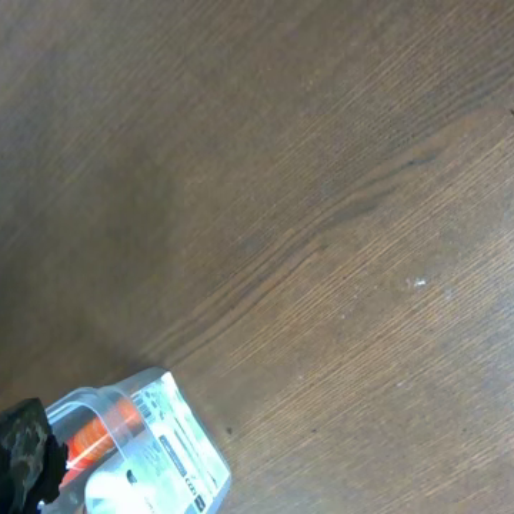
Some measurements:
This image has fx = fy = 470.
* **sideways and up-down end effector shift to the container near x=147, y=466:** left: 78 millimetres, then down: 167 millimetres
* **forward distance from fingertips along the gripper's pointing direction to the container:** 134 millimetres
